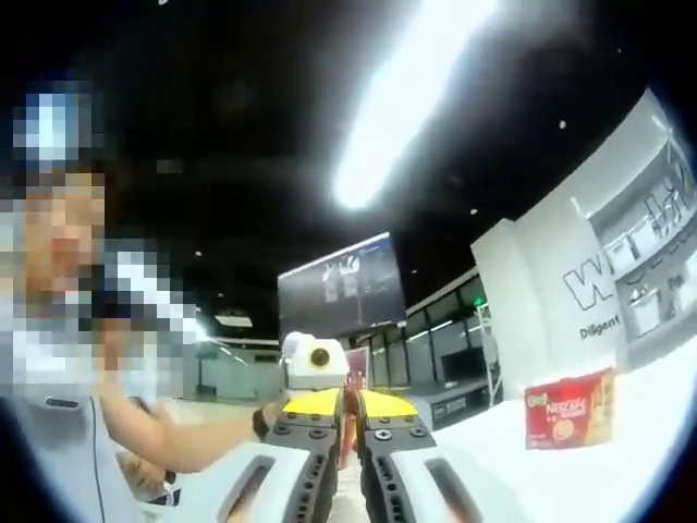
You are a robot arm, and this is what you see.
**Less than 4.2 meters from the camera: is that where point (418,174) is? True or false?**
True.

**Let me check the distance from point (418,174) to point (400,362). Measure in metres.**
Close to 4.12 meters.

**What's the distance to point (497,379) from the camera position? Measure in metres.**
It's 2.09 meters away.

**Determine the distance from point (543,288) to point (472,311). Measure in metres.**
Roughly 1.62 meters.

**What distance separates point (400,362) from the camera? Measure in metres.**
Close to 4.90 meters.

